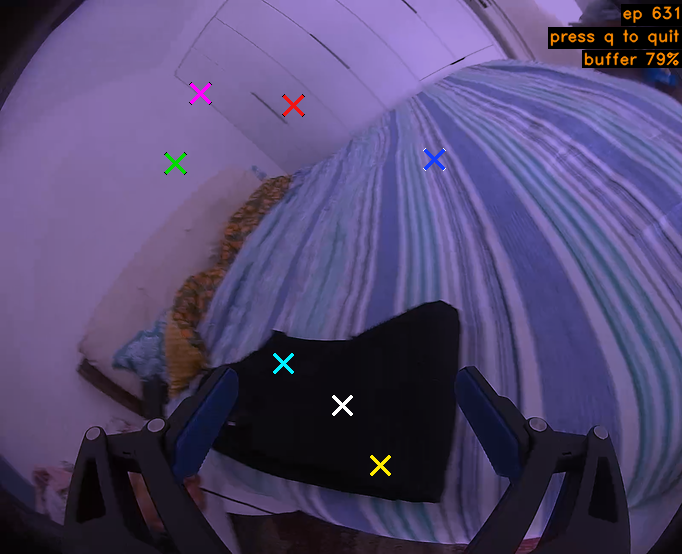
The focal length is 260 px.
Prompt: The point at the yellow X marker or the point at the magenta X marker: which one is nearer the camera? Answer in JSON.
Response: {"answer": "point at the yellow X marker"}

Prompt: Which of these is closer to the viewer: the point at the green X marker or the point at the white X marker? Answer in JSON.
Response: {"answer": "point at the white X marker"}

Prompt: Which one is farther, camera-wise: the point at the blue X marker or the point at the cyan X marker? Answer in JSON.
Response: {"answer": "point at the blue X marker"}

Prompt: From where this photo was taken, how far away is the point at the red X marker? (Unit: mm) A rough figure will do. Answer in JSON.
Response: {"answer_mm": 1890}

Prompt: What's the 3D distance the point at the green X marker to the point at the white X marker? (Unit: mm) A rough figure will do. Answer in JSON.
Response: {"answer_mm": 2018}

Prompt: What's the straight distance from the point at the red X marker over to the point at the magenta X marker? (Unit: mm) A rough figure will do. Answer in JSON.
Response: {"answer_mm": 1064}

